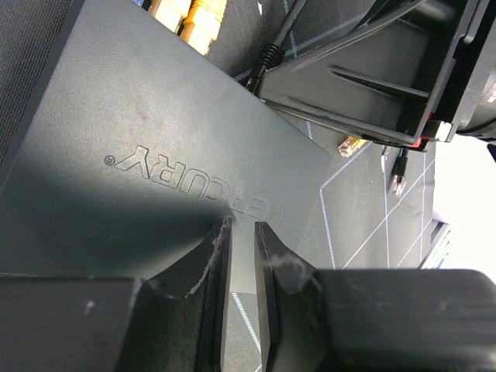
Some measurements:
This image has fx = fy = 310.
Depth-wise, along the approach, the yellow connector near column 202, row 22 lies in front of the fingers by 5.5 centimeters.
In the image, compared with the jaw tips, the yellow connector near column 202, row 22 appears higher.
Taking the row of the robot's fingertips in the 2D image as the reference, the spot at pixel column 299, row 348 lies below it.
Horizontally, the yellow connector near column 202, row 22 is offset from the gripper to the left.
